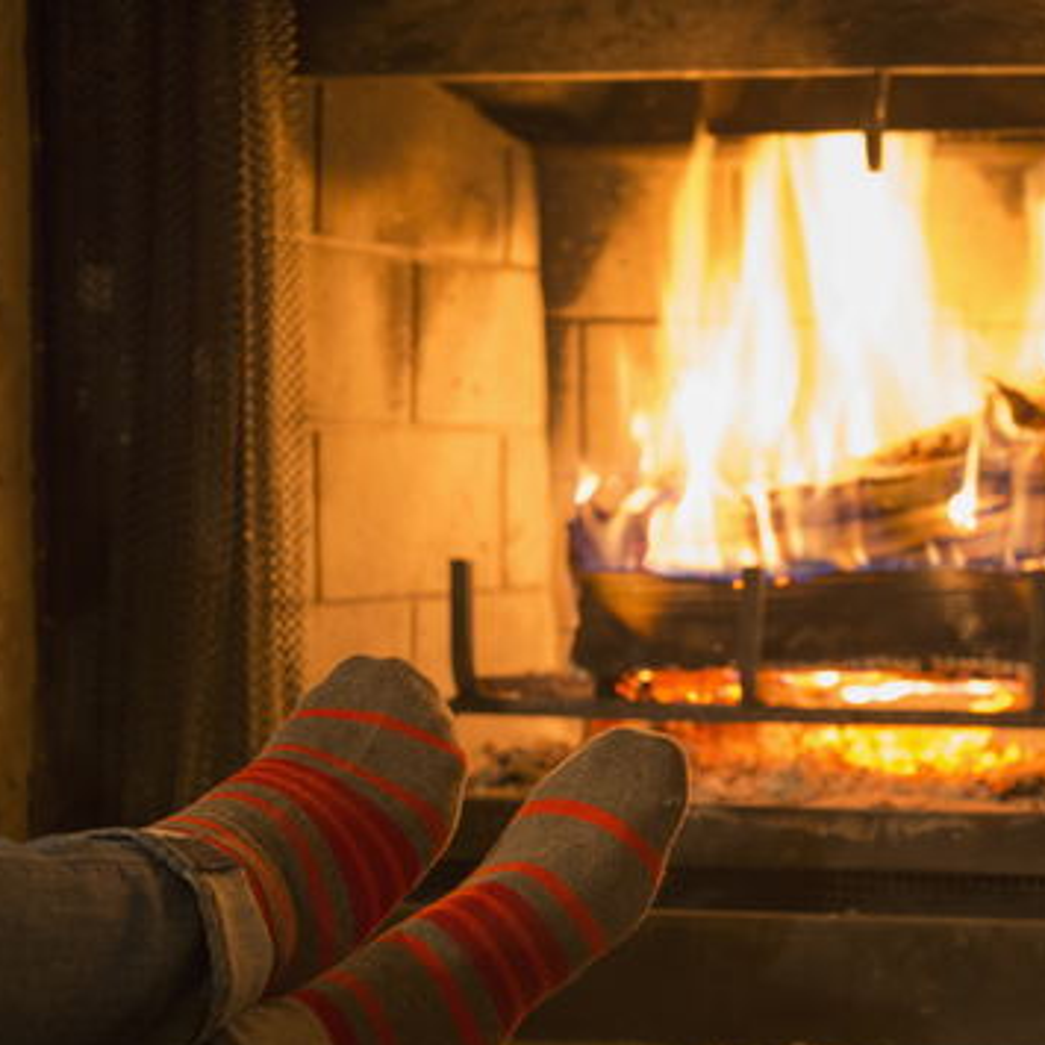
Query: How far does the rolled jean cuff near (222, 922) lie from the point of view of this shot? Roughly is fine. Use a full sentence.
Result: The distance from the camera to the rolled jean cuff near (222, 922) is 86 cm.
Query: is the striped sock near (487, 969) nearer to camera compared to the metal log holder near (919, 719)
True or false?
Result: True.
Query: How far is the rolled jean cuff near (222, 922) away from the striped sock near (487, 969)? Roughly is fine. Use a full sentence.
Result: The real-world distance between the rolled jean cuff near (222, 922) and the striped sock near (487, 969) is approximately 17 cm.
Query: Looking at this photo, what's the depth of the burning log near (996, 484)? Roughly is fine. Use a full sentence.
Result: From the lens, the burning log near (996, 484) is about 154 cm away.
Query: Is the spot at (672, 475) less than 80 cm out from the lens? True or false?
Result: False.
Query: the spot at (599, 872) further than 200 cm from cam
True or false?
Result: False.
